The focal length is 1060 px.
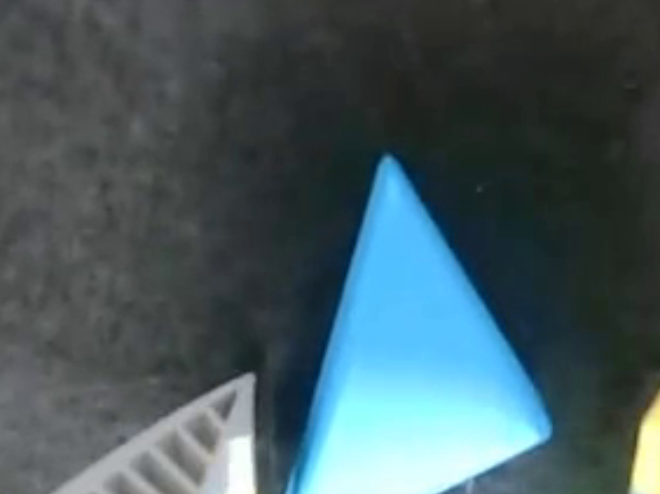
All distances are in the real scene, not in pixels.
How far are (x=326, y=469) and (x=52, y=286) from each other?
3.2 cm

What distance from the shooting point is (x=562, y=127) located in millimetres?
98

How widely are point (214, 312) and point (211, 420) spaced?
0.01 m

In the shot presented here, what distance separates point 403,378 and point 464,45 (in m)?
0.03

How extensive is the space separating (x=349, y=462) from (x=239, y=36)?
4.2 centimetres

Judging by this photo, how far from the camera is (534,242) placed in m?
0.10

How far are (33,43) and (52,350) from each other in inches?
1.25

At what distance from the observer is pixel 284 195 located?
0.10m

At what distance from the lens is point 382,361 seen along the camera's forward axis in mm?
100

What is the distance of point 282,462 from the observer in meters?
0.11

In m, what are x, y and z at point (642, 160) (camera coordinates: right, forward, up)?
(0.029, 0.099, 0.008)

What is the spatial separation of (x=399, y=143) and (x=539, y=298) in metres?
0.02

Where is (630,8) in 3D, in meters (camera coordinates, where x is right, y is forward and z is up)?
(0.026, 0.093, 0.021)

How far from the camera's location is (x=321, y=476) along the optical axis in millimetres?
105

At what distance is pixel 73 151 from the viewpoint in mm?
99

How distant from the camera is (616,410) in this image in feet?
0.36

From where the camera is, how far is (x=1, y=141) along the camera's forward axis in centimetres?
9.9

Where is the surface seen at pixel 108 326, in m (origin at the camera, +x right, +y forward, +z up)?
(-0.022, 0.107, -0.008)
